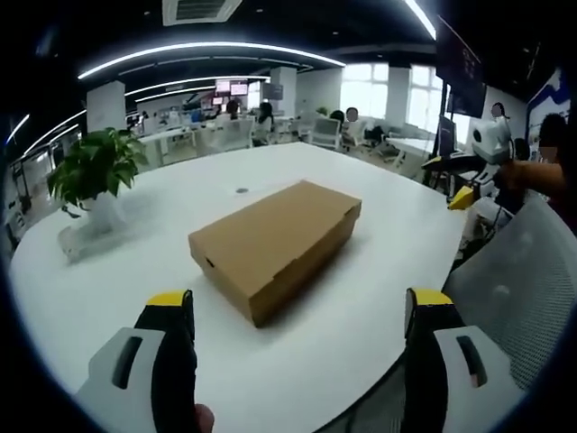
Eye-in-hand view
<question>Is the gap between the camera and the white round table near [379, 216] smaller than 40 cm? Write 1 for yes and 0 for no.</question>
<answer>0</answer>
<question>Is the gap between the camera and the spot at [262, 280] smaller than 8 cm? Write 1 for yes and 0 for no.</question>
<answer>0</answer>
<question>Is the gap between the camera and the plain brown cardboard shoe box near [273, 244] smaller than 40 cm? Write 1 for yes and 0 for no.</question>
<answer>1</answer>
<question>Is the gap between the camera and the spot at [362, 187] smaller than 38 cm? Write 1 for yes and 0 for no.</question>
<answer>0</answer>
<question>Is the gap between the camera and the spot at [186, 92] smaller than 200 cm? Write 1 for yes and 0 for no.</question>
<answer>0</answer>
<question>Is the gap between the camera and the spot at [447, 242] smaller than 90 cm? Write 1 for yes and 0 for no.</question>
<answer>1</answer>
